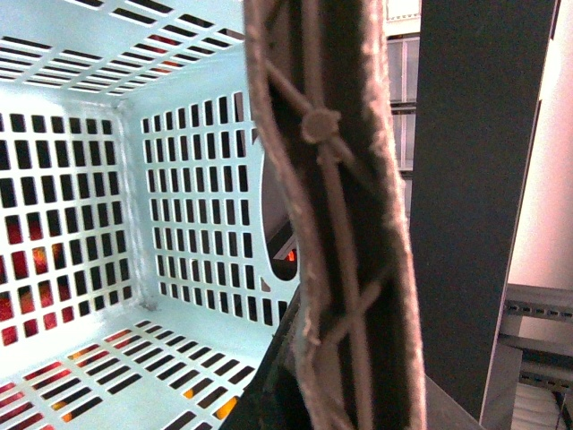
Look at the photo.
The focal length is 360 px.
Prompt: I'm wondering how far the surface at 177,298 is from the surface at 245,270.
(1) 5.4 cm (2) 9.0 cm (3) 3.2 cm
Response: 2

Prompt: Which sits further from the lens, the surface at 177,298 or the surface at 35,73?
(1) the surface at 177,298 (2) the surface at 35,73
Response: 1

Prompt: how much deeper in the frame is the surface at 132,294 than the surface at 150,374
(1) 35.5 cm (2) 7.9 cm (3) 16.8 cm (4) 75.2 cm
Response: 2

